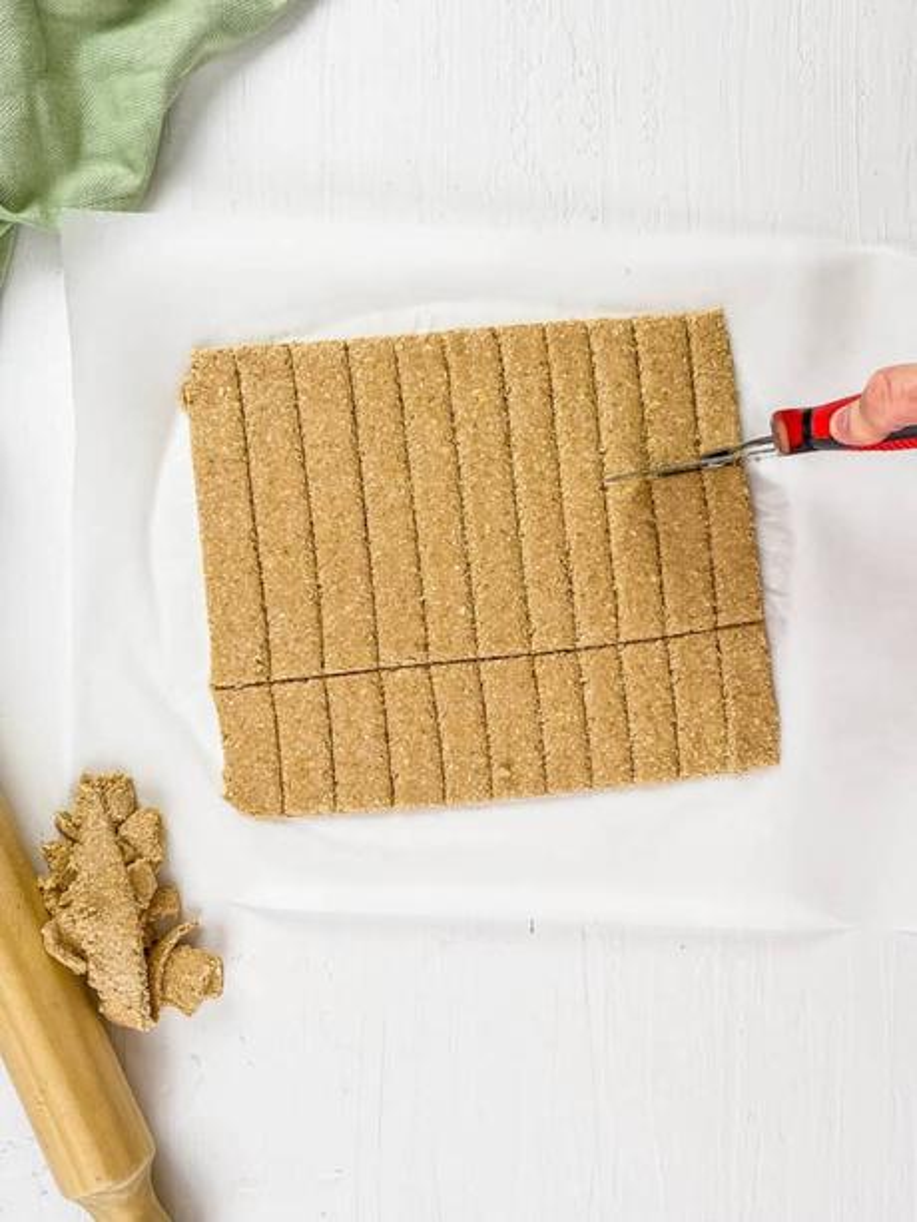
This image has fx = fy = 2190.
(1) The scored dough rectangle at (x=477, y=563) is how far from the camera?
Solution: 103.5 cm
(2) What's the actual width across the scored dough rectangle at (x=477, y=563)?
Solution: 26.0 cm
